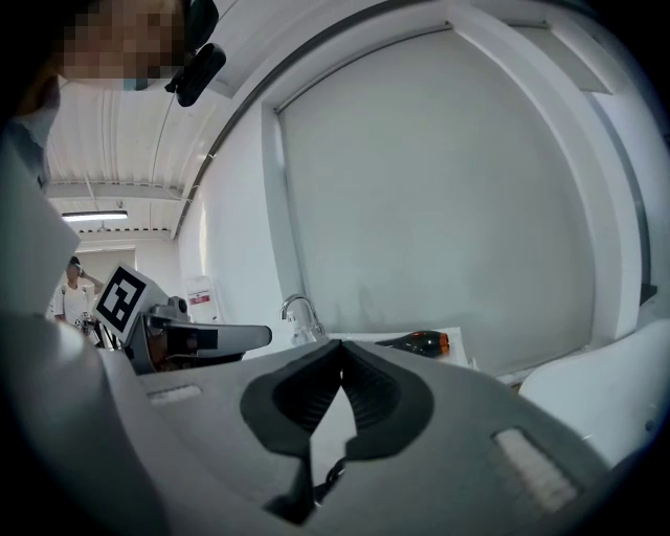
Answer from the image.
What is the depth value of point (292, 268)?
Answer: 92.1 cm or so.
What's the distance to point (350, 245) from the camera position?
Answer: I'd say 77.5 cm.
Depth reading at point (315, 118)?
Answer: Estimated at 84.0 cm.
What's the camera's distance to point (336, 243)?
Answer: Point (336, 243) sits about 81.3 cm away.
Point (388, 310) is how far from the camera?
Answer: 69.0 cm.
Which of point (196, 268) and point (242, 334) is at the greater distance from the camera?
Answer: Point (196, 268), I'd say.
